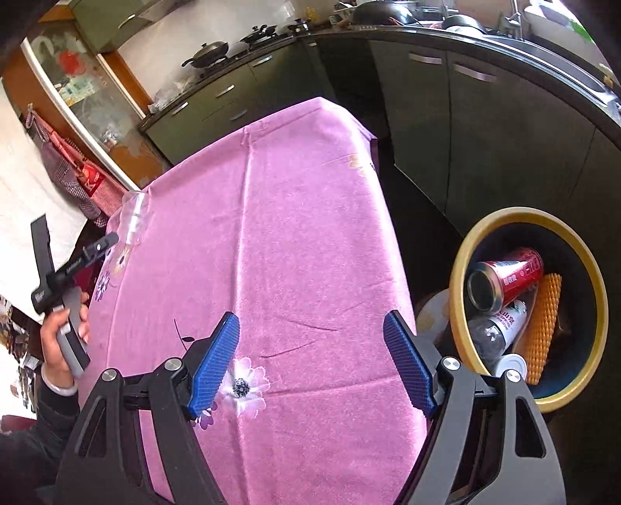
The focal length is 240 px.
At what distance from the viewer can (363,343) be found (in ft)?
0.526

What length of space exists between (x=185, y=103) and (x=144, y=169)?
1.776 ft

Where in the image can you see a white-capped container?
(512, 363)

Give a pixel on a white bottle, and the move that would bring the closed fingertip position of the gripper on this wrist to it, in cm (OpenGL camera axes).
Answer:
[500,326], offset (21.2, -4.1, -6.3)

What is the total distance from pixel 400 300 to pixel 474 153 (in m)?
0.605

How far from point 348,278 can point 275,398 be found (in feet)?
0.370

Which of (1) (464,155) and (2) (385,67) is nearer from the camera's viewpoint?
(1) (464,155)

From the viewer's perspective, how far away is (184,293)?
0.826 ft

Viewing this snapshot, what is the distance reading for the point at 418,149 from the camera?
804 mm

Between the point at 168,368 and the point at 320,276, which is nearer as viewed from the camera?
the point at 168,368

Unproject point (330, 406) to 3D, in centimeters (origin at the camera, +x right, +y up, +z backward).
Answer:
(1.5, -10.5, -14.3)

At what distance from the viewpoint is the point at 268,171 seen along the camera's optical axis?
0.315 metres

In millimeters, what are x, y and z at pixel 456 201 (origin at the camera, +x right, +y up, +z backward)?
(536, 198, -727)

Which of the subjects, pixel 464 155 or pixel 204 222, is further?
pixel 464 155

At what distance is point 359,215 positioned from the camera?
0.220m

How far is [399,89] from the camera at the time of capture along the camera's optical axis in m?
0.655

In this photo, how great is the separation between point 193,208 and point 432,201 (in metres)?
0.942

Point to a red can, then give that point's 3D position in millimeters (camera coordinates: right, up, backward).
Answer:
[509,278], at (215, -23, -188)

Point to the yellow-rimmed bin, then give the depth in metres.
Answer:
(461, 264), 0.202 metres

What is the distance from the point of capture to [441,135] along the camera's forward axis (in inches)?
23.79

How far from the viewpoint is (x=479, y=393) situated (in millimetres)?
58
